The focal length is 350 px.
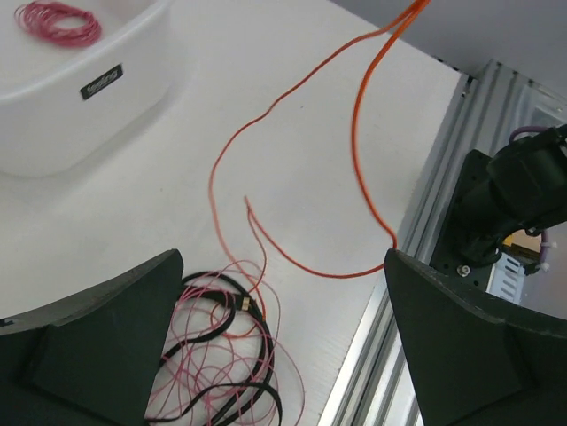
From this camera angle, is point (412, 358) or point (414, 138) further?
point (414, 138)

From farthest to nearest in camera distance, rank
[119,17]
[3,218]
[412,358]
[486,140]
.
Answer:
[486,140] > [119,17] > [3,218] > [412,358]

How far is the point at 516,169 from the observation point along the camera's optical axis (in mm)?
328

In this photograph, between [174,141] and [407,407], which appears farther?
[174,141]

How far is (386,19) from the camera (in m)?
0.59

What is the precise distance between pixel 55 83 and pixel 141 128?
149 mm

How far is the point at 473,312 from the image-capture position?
8.1 centimetres

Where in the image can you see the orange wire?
(356, 106)

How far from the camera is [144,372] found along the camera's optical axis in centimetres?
11.3

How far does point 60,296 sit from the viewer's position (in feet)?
1.06

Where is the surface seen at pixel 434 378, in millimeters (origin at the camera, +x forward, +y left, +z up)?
(102, -44, -47)

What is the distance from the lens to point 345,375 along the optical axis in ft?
1.13

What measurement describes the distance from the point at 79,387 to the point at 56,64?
0.46 metres

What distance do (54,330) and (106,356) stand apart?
2.3 centimetres

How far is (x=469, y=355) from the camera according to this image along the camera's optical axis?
8.2 cm

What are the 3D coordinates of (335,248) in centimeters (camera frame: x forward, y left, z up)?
(39.5, -5.6, -3.3)

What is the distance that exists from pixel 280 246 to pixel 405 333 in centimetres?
26.2

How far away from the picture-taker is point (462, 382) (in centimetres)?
8.6
